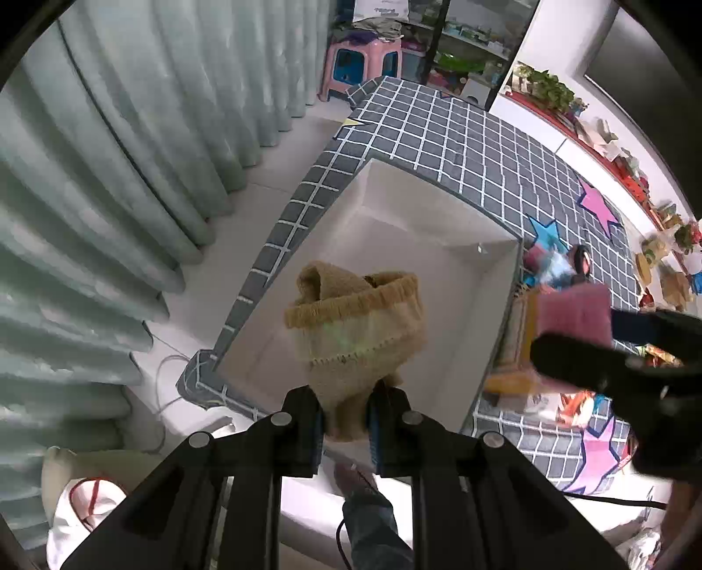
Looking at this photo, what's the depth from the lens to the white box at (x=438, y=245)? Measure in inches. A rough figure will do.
Seen from the camera, the white box at (x=438, y=245) lies at a depth of 14 inches.

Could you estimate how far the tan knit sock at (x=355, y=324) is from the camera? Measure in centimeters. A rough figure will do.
From the lens, the tan knit sock at (x=355, y=324) is about 9 centimeters away.

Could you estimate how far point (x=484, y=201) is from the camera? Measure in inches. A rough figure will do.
Relative to the camera, point (x=484, y=201) sits at a depth of 16 inches.

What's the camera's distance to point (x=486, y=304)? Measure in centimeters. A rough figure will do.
The z-distance from the camera to point (x=486, y=304) is 28 centimeters.

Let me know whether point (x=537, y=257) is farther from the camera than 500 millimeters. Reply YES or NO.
NO

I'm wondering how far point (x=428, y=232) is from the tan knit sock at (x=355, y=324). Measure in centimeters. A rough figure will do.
The vector from the tan knit sock at (x=355, y=324) to point (x=428, y=232) has a length of 30 centimeters.

